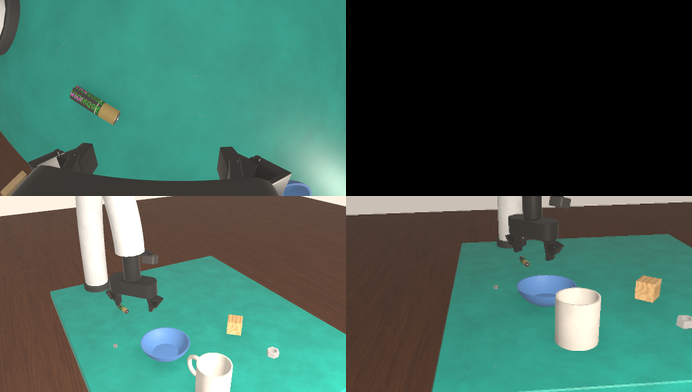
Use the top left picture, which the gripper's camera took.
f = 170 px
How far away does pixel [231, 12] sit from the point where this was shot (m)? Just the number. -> 0.131
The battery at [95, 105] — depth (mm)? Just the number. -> 141
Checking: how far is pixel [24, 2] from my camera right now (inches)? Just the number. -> 5.0
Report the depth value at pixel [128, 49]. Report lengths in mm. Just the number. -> 142
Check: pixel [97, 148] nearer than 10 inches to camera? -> Yes
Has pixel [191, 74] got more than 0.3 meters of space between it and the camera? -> No
